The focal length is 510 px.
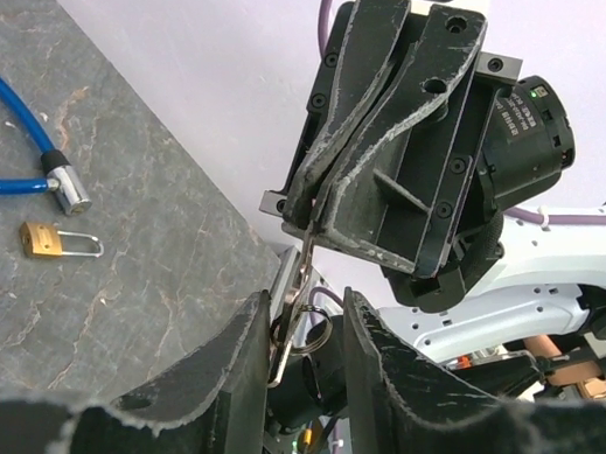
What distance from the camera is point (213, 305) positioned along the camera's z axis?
0.562 metres

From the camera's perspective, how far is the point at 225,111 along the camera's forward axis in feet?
2.385

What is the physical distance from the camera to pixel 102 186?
522mm

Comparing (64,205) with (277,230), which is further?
(277,230)

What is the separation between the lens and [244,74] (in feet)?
2.299

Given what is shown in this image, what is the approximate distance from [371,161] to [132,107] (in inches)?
22.83

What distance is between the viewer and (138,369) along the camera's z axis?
1.414 ft

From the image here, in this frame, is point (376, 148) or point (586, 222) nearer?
point (376, 148)

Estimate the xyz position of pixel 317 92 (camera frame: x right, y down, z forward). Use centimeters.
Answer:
(0.6, -5.5, 21.0)

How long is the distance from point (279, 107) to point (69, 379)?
1.515ft

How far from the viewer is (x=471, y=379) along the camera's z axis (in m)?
0.816

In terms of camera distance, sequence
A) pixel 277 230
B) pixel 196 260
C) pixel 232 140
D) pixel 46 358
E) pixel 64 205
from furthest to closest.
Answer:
pixel 277 230 > pixel 232 140 > pixel 196 260 > pixel 64 205 > pixel 46 358

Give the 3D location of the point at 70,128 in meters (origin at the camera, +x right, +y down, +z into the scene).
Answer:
(-0.241, -0.101, 0.531)

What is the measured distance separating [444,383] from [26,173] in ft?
1.514

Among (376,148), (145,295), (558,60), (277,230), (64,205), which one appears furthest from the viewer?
(277,230)

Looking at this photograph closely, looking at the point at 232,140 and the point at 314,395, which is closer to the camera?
the point at 314,395

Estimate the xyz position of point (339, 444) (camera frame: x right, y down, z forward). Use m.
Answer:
(0.042, 0.256, 0.585)

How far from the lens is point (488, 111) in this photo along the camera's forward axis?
20.5 centimetres

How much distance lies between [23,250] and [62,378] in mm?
109

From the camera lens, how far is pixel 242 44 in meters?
0.685

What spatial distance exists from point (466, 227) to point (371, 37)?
15.6 cm

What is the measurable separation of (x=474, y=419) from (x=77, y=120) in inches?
23.03

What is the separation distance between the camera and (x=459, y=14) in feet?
0.619
